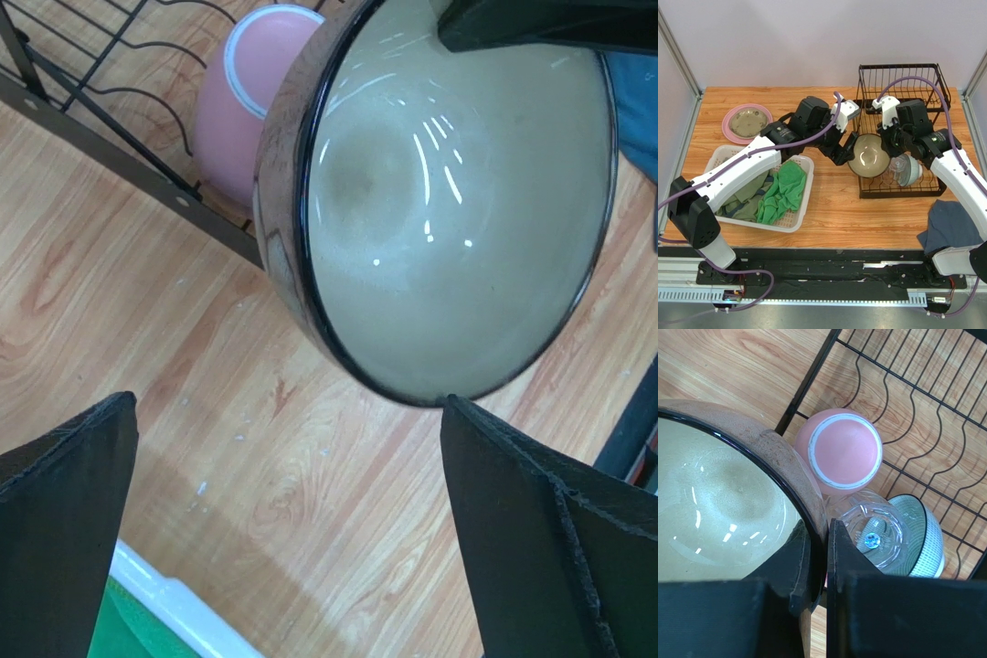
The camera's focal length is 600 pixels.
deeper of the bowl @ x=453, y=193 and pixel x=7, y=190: Pixel x=7, y=190.
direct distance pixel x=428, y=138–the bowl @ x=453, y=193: 2.2 cm.
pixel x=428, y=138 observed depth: 21.7 cm.
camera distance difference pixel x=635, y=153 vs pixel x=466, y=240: 21.1 cm.
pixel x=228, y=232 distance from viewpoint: 33.0 cm.
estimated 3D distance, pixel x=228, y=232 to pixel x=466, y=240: 15.2 cm.
